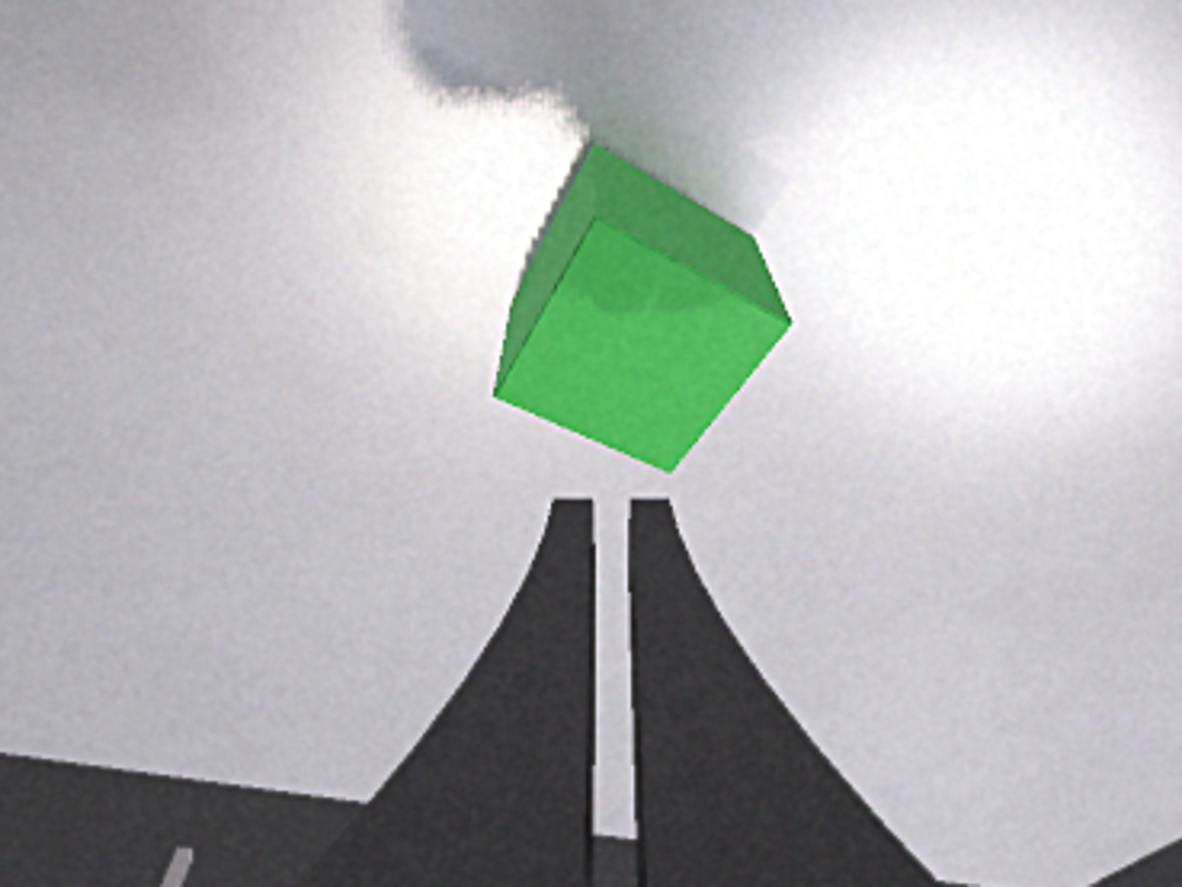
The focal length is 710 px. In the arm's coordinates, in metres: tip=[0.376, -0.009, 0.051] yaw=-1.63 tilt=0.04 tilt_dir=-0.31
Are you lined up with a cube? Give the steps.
Cube: pixel (639, 315)
Spot straight below the gripper: (606, 352)
Error right in the picture ≈ 0.007 m
Error up in the picture ≈ 0.008 m
Picture right, in the arm's axes = (cos(yaw), sin(yaw)) = (cos(-1.63), sin(-1.63)) = (-0.059, -0.998)
Picture up, in the arm's axes = (-sin(yaw), cos(yaw)) = (0.998, -0.059)
Move = error right × picture right + error up × picture up = 0.007 × (-0.059, -0.998) + 0.008 × (0.998, -0.059) = (0.008, -0.007) m
New position = tip + move = (0.376, -0.009) + (0.008, -0.007) = (0.384, -0.016) m
Distance to move = √(0.008² + (-0.007)²) = 0.011 m
Lined up (within 0.02 m)? 0.011 < 0.02, so yes
